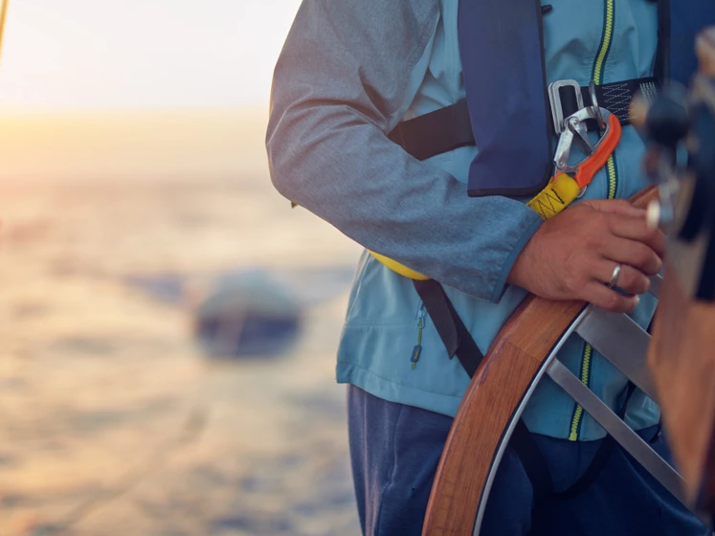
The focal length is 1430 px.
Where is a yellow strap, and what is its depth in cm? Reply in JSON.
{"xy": [538, 204], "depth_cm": 125.3}
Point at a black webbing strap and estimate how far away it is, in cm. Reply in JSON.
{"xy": [458, 118], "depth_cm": 129.9}
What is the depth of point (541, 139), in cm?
126.8
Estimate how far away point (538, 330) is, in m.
1.236
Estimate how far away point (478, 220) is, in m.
1.228
